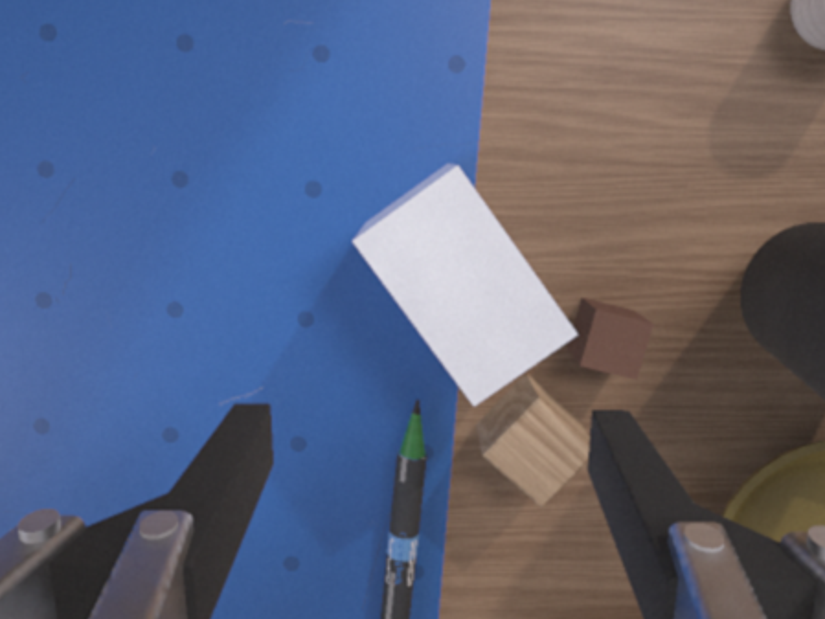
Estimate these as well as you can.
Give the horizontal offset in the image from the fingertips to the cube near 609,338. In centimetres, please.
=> Just about 5.7cm right.
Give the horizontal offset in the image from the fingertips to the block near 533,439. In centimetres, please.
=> Just about 3.2cm right.
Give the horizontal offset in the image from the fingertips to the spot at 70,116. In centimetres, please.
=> Just about 12.1cm left.
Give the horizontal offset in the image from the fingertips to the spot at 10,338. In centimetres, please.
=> Just about 14.6cm left.
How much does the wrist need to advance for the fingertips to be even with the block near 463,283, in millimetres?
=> About 64mm along the axis.
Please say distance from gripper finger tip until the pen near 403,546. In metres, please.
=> About 0.131m.
